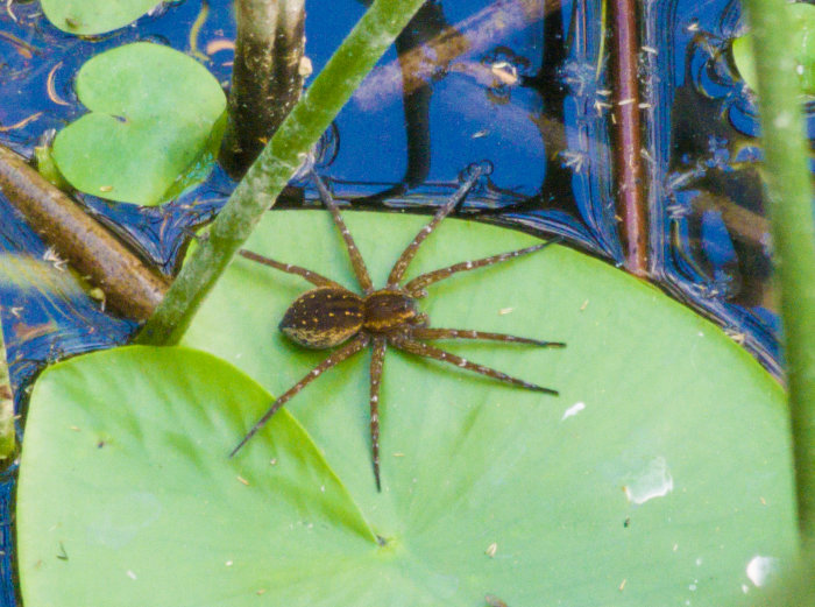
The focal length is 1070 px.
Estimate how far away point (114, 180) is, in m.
0.156
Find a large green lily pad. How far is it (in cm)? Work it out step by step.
Pixel: (448, 450)
Edges: (23, 461), (786, 432)
Apparent size = √((786 − 23)² + (461 − 432)²) = 764 px
Actual size ≈ 9.3 cm
Distance = focal length × actual size / apparent size = 1070 × 9.3 / 764 = 13.0 cm
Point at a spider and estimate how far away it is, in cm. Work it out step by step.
Pixel: (381, 316)
Edges: (229, 453), (555, 241)
Apparent size = √((555 − 229)² + (453 − 241)²) = 389 px
Actual size ≈ 5.3 cm
Distance = focal length × actual size / apparent size = 1070 × 5.3 / 389 = 14.6 cm
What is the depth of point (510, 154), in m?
0.173
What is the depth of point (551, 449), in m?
0.133
